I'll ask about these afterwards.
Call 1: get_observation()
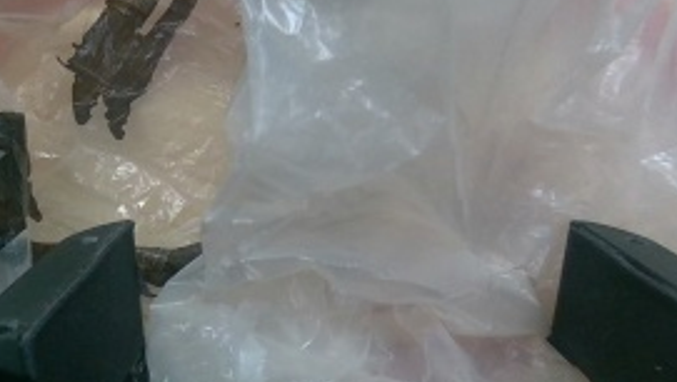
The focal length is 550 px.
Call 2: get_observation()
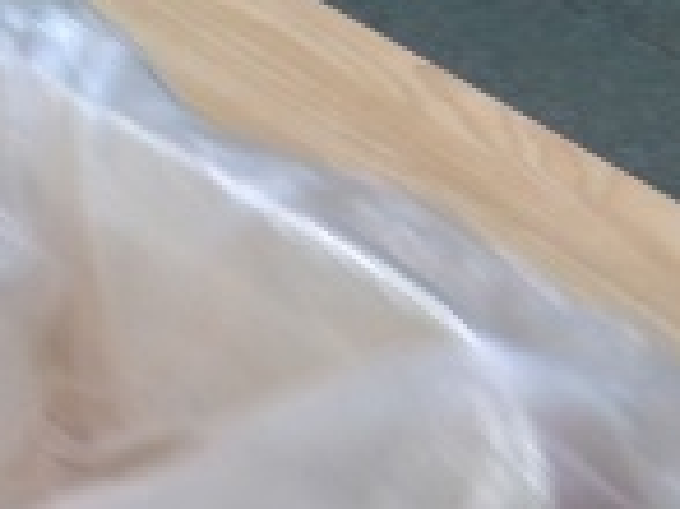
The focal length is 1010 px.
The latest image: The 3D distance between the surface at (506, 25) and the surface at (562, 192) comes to 42 inches.
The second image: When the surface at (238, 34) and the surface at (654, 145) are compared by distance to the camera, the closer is the surface at (238, 34).
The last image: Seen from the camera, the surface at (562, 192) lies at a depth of 20 inches.
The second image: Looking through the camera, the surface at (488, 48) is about 59 inches away.
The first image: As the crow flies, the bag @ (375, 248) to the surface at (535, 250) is 1 inch.
